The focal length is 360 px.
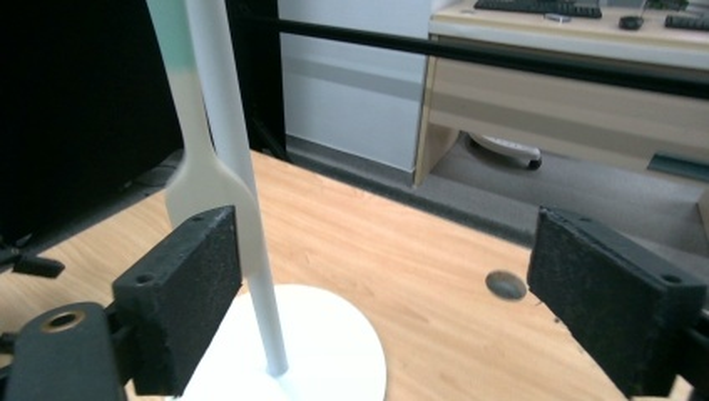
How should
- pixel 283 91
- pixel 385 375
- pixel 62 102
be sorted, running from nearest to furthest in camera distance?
pixel 385 375 → pixel 62 102 → pixel 283 91

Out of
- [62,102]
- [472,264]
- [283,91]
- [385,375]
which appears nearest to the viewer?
[385,375]

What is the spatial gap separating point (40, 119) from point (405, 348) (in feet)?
4.759

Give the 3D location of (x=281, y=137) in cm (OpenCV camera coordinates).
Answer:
(-36.0, -31.1, 181.8)

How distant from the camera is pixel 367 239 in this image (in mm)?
524

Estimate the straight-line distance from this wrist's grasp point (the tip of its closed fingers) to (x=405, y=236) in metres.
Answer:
0.427

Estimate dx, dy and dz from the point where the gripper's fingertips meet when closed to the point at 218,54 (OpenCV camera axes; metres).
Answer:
(-0.074, -0.077, 0.061)

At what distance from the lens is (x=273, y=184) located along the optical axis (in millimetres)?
641

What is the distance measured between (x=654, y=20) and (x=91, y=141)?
206.8cm

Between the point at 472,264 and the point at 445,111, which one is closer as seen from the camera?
the point at 472,264

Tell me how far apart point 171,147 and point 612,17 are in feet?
6.225

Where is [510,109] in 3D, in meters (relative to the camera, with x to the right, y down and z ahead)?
(0.586, -0.339, 1.354)

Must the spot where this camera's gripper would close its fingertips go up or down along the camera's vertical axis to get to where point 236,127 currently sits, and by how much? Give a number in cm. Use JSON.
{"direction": "up", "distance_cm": 4.6}

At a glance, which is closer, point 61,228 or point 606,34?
point 606,34

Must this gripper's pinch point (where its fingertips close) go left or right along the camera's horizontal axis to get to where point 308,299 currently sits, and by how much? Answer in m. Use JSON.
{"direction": "left", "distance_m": 0.061}

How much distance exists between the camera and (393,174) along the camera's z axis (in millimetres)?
1732

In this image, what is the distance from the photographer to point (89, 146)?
1.390m

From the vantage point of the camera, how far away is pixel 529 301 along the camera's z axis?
17.15 inches

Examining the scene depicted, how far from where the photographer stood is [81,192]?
1.421m

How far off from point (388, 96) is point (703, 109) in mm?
1020

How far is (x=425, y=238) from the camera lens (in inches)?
20.84

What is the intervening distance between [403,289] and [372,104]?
4.223ft

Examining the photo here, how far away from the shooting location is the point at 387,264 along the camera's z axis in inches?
19.09

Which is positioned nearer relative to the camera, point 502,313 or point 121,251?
point 502,313

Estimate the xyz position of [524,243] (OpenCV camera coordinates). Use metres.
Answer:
(0.668, 0.169, 1.421)

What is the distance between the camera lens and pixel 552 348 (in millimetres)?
386

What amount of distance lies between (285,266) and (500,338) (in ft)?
0.893
